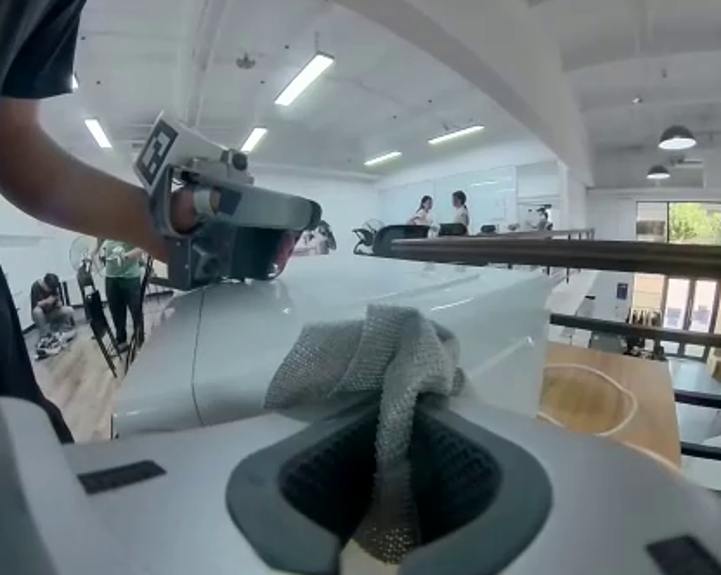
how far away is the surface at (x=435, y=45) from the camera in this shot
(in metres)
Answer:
1.202 metres.
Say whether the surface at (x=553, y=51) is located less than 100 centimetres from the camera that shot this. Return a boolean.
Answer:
False
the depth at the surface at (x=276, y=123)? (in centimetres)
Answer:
464.9 centimetres.
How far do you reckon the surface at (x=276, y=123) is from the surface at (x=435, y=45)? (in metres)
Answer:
4.428 metres.
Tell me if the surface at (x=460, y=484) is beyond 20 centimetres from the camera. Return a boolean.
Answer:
False
